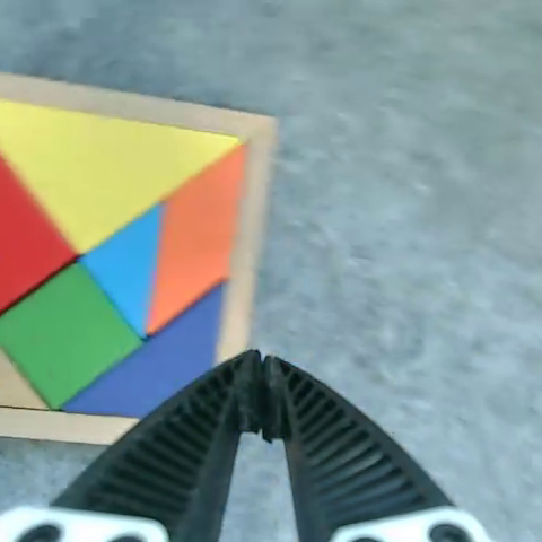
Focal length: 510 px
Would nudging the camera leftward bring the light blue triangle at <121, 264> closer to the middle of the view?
yes
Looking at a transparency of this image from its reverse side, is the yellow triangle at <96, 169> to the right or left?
right
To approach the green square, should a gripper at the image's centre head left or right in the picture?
left
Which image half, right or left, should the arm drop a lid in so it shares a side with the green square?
left
